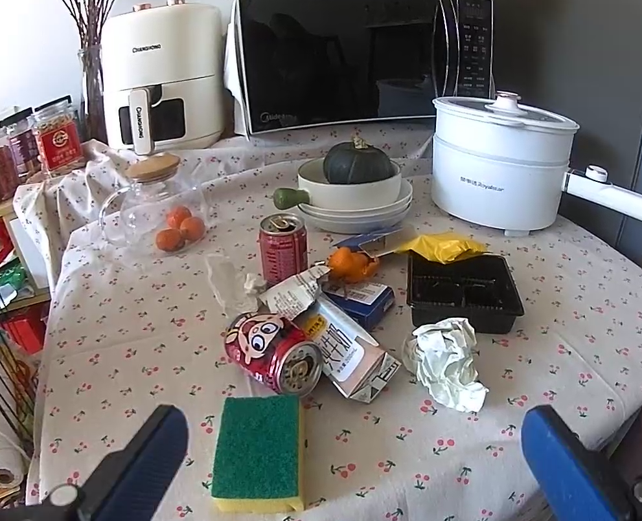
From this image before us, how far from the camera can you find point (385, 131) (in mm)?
721

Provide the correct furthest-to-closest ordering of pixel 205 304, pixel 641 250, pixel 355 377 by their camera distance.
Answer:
pixel 641 250 > pixel 205 304 > pixel 355 377

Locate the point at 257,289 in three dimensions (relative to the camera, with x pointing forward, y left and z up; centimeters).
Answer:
(40.5, 6.5, -2.9)

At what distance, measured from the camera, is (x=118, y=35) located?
22.42 inches

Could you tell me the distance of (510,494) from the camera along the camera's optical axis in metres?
0.233

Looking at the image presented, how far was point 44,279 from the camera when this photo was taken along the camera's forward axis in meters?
0.694

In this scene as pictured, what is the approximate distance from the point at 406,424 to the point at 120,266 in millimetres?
462

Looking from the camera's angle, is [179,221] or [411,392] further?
[179,221]

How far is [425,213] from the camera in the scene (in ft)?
2.053

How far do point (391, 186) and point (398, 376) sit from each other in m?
0.294

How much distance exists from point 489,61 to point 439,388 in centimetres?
62.3

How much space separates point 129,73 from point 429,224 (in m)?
0.585

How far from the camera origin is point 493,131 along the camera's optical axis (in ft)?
1.583

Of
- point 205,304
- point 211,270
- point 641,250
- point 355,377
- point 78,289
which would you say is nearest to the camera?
point 355,377

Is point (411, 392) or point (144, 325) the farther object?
point (144, 325)

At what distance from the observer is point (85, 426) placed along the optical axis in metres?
0.300

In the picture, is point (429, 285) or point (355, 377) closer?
point (355, 377)

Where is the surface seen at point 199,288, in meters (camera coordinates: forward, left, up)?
(0.480, 0.152, -0.032)

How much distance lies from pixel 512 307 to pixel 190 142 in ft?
2.006

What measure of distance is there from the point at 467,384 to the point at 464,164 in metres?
0.358

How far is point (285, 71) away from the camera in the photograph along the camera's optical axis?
0.593 meters

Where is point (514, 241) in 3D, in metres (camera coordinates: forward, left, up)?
(0.538, -0.282, 0.033)

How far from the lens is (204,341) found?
1.300 ft
